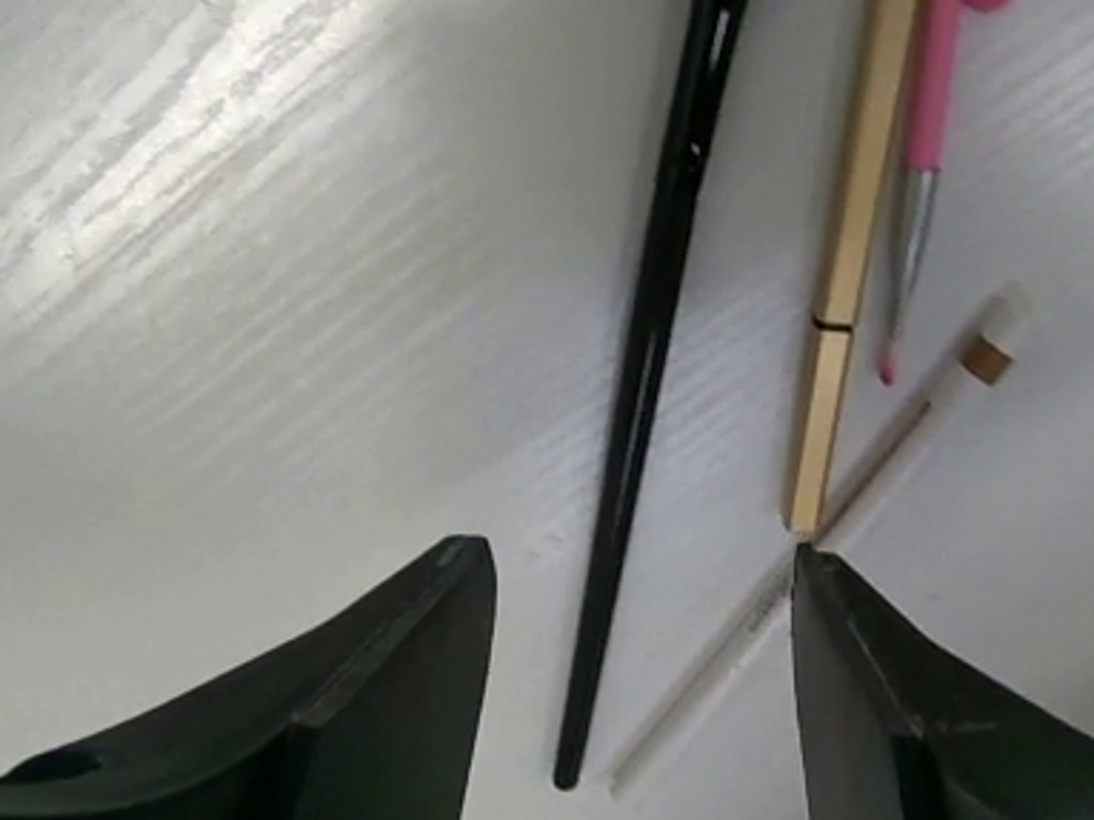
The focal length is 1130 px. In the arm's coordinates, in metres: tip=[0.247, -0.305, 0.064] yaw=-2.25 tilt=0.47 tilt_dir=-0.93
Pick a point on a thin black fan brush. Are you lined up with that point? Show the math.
Thin black fan brush: at (675, 292)
Spot straight below the gripper: (609, 417)
Error right in the picture ~ 0.010 m
Error up in the picture ~ 0.024 m
Picture right, in the arm's axes = (cos(yaw), sin(yaw)) = (cos(-2.25), sin(-2.25)) = (-0.628, -0.778)
Picture up, in the arm's axes = (-sin(yaw), cos(yaw)) = (0.778, -0.628)
Move = error right * picture right + error up * picture up = 0.010 * (-0.628, -0.778) + 0.024 * (0.778, -0.628) = (0.012, -0.023) m
Goal = tip + move = (0.247, -0.305) + (0.012, -0.023) = (0.259, -0.328) m
Distance to move = sqrt(0.012**2 + (-0.023)**2) = 0.026 m
Lined up (within 0.02 m)? 0.026 >= 0.02, so no
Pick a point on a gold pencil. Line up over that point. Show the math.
Gold pencil: at (875, 178)
Spot straight below the gripper: (609, 417)
Error right in the picture ~ 0.042 m
Error up in the picture ~ 0.043 m
Picture right, in the arm's axes = (cos(yaw), sin(yaw)) = (cos(-2.25), sin(-2.25)) = (-0.628, -0.778)
Picture up, in the arm's axes = (-sin(yaw), cos(yaw)) = (0.778, -0.628)
Move = error right * picture right + error up * picture up = 0.042 * (-0.628, -0.778) + 0.043 * (0.778, -0.628) = (0.007, -0.060) m
Goal = tip + move = (0.247, -0.305) + (0.007, -0.060) = (0.254, -0.365) m
Distance to move = sqrt(0.007**2 + (-0.060)**2) = 0.060 m
Lined up already (within 0.02 m)? 0.060 >= 0.02, so no
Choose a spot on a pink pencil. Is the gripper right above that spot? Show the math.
Pink pencil: at (944, 35)
Spot straight below the gripper: (609, 417)
Error right in the picture ~ 0.052 m
Error up in the picture ~ 0.063 m
Picture right, in the arm's axes = (cos(yaw), sin(yaw)) = (cos(-2.25), sin(-2.25)) = (-0.628, -0.778)
Picture up, in the arm's axes = (-sin(yaw), cos(yaw)) = (0.778, -0.628)
Move = error right * picture right + error up * picture up = 0.052 * (-0.628, -0.778) + 0.063 * (0.778, -0.628) = (0.016, -0.080) m
Goal = tip + move = (0.247, -0.305) + (0.016, -0.080) = (0.263, -0.385) m
Distance to move = sqrt(0.016**2 + (-0.080)**2) = 0.082 m
Lined up (within 0.02 m)? 0.082 >= 0.02, so no
